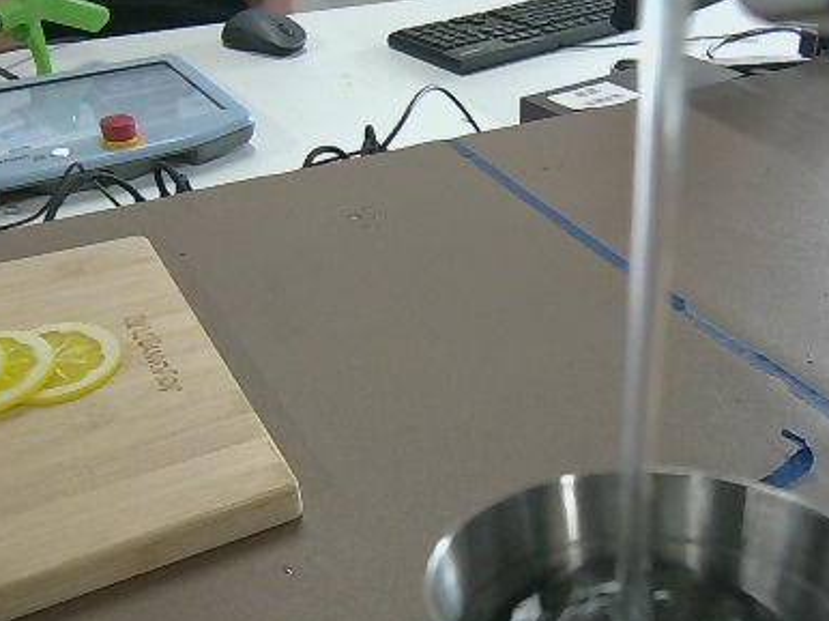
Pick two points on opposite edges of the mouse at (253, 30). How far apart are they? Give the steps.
Actual size ≈ 9.5 cm
Edge pixels: (225, 25), (305, 39)
Size in the image = √((305 - 225)² + (39 - 25)²) = 81 px
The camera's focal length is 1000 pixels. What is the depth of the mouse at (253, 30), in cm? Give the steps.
Depth = focal length × actual size / size in the image = 1000 × 9.5 / 81 = 117.3 cm
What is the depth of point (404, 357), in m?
0.49
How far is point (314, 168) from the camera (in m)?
0.67
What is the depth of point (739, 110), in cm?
80.9
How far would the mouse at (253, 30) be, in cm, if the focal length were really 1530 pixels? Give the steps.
Depth = focal length × actual size / size in the image = 1530 × 9.5 / 81 = 179.4 cm
